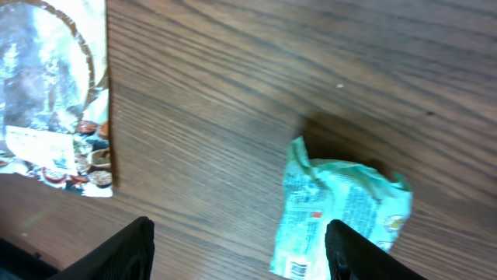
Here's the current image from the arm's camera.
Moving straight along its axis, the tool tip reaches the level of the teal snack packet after 4.4 cm.
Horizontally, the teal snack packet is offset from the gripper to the right.
